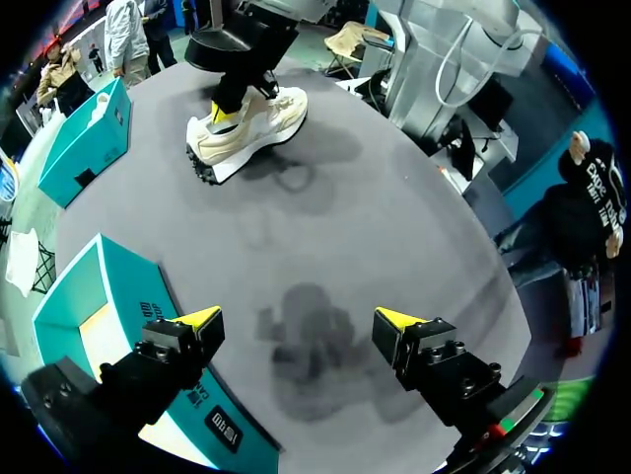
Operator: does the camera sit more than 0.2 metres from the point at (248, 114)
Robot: yes
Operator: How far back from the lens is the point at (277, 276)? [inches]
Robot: roughly 11.7 inches
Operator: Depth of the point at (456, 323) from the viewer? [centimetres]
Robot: roughly 28.6 centimetres
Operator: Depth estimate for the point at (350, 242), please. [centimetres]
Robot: roughly 32.5 centimetres
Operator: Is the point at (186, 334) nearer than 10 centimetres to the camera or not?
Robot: yes
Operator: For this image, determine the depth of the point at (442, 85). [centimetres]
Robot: roughly 47.8 centimetres
